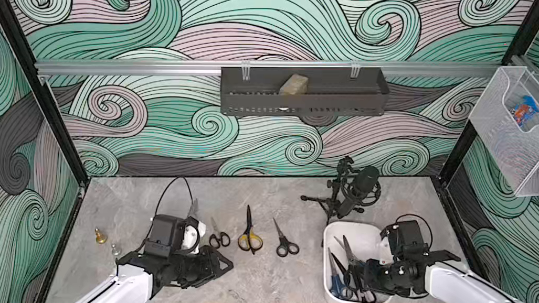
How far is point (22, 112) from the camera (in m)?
0.962
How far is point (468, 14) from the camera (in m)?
0.883
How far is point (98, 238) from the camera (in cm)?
106.7
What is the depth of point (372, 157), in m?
1.231
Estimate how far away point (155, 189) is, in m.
1.210
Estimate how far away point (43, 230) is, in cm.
105.4
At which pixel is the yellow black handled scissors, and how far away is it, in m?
(249, 239), 1.070 m
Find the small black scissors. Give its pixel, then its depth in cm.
(217, 238), 108.7 cm
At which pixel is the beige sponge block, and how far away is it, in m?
(295, 84), 0.936 m
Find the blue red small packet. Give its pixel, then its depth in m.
(522, 112), 0.859 m
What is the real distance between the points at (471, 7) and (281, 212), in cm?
68.4
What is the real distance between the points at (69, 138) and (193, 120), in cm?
38.3
